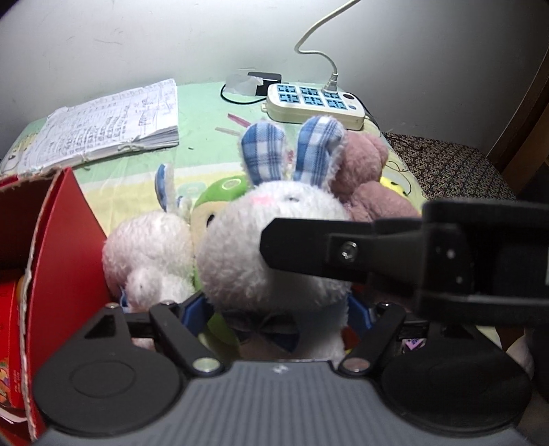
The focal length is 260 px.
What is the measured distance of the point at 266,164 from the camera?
0.147 m

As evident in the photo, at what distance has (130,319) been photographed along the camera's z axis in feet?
0.277

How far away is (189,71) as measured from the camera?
1.343 feet

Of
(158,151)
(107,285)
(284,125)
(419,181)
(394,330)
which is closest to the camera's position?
(394,330)

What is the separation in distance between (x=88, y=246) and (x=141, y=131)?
23.1cm

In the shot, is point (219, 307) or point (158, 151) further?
point (158, 151)

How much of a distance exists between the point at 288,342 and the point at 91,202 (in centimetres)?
27.6

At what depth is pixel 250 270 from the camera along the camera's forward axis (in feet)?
0.317

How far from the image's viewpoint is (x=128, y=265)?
133 mm

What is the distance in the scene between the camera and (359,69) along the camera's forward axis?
1.634 ft

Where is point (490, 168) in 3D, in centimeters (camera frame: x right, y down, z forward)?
(83.1, -24.3, 75.3)

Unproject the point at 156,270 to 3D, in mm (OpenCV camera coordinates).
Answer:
(-73, 24, 133)

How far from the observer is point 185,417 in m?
0.039

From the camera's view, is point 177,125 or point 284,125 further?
point 284,125

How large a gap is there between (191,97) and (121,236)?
1.185ft

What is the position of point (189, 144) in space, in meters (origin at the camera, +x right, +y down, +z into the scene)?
(-0.127, -0.115, 0.319)

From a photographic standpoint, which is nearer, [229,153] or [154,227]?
[154,227]

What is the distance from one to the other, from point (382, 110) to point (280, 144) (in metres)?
0.605

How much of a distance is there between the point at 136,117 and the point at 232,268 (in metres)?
0.353

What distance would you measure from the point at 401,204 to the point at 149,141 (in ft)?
1.017

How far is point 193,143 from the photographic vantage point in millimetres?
321

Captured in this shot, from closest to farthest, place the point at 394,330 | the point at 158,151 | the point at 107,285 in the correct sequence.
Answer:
the point at 394,330 < the point at 107,285 < the point at 158,151

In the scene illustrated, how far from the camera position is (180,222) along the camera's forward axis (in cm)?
17.5
